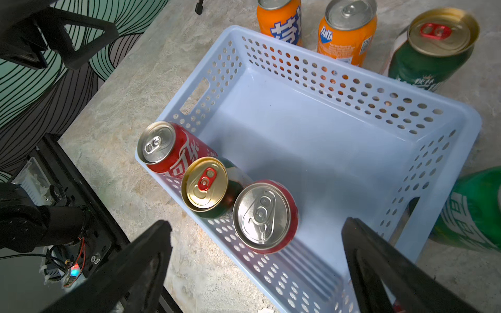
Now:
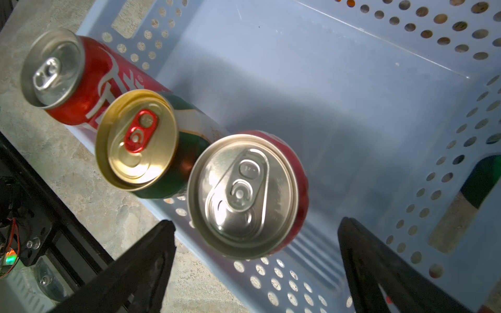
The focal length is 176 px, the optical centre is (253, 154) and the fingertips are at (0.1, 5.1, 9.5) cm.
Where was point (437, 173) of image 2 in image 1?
[391, 209]
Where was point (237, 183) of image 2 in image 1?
[259, 208]
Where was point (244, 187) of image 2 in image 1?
[263, 210]
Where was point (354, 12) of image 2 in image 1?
[332, 100]
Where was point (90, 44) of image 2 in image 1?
[177, 129]
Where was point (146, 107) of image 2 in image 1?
[210, 166]
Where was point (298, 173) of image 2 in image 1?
[291, 204]
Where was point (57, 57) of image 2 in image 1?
[159, 136]
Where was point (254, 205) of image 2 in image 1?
[268, 220]
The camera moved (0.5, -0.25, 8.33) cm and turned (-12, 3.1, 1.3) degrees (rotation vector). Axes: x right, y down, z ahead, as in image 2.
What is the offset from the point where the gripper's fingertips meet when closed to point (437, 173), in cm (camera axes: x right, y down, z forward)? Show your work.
Same point in image 1: (391, 209)
Lens distortion: small
With the camera's turn undone = (391, 209) rotated by (12, -3.1, -1.3) degrees = (372, 166)
Disparity in x = 372 − 437 = -65 px
Pixels from centre = 372 − 253 = 119 px
Depth = (focal length × move right − pixels from centre × move ahead) / disparity = (176 × 0.5 − 119 × 8.33) / (-65) = (88 − 991.27) / (-65) = -903.27 / (-65) = 13.9 cm
Right of the camera = (x − centre x) × depth / focal length = (437 − 253) × 13.9 / 176 = 14.5 cm
Down from the camera = (y − centre y) × depth / focal length = (173 − 154) × 13.9 / 176 = 1.5 cm
Offset = (right, down, depth) − fingertips = (14.5, 1.5, 13.9) − (0.1, 5.1, 9.5) = (14.4, -3.6, 4.4) cm
Between the fingers? no
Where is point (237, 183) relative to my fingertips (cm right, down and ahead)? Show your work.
Same point in image 1: (259, 208)
Lens distortion: small
With the camera's turn undone = (259, 208) rotated by (12, -3.1, -1.3) degrees = (250, 170)
Disparity in x = 250 − 237 = 13 px
Pixels from centre = 250 − 253 = -3 px
Depth = (focal length × move right − pixels from centre × move ahead) / disparity = (176 × 0.5 − (-3) × 8.33) / 13 = (88 − (-24.99)) / 13 = 112.99 / 13 = 8.7 cm
Right of the camera = (x − centre x) × depth / focal length = (237 − 253) × 8.7 / 176 = -0.8 cm
Down from the camera = (y − centre y) × depth / focal length = (183 − 154) × 8.7 / 176 = 1.4 cm
Offset = (right, down, depth) − fingertips = (-0.8, 1.4, 8.7) − (0.1, 5.1, 9.5) = (-0.9, -3.7, -0.8) cm
Between the fingers? no
